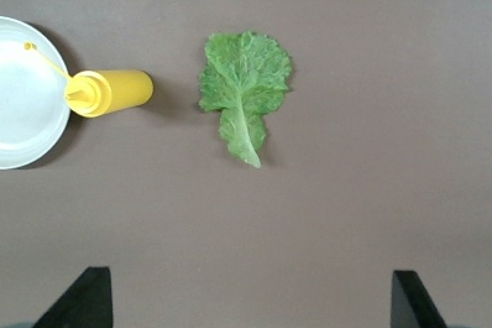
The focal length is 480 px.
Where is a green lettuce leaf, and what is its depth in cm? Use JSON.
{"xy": [244, 77], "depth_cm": 59.9}
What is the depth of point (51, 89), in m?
0.625
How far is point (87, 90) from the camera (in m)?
0.476
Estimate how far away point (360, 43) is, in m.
0.606
